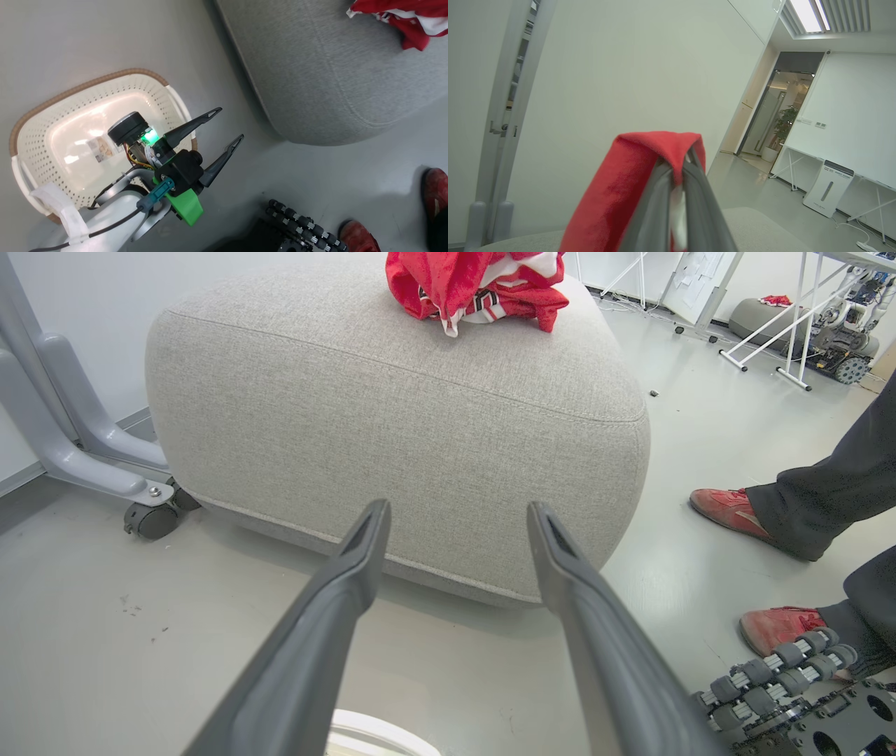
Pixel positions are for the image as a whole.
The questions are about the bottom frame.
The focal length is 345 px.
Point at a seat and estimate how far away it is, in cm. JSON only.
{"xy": [392, 407], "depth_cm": 29.9}
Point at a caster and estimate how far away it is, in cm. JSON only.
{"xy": [151, 513], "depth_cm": 46.4}
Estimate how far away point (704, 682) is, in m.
0.461
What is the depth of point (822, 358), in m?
2.348
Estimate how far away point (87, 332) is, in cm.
47.5
